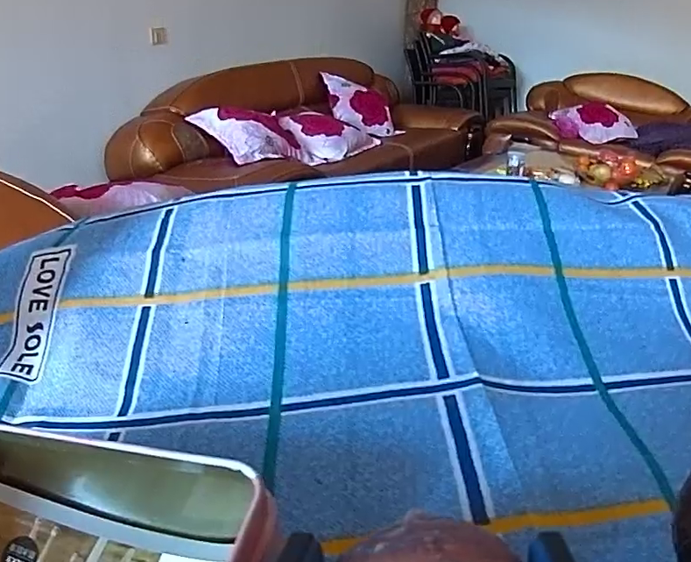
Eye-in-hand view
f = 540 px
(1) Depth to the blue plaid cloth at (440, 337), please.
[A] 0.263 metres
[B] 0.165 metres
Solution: A
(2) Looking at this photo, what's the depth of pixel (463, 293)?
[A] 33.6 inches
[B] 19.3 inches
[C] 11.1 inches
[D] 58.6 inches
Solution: C
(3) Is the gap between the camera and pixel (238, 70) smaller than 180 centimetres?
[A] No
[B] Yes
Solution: A
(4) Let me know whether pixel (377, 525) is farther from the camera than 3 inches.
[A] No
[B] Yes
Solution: B
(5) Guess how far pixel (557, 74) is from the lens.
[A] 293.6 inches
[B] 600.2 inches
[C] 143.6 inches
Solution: C
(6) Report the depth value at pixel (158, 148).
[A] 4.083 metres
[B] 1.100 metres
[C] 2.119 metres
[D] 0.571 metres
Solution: C
